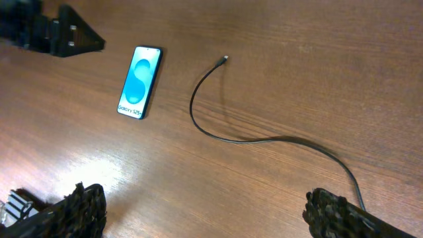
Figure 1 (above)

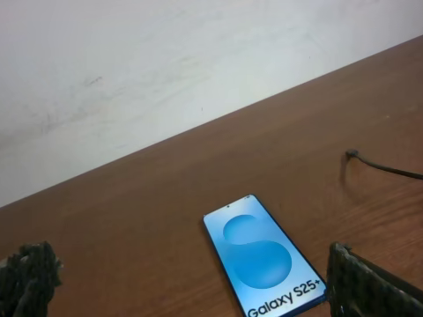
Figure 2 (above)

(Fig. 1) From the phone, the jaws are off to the right as seen in the photo.
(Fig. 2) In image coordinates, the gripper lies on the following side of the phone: left.
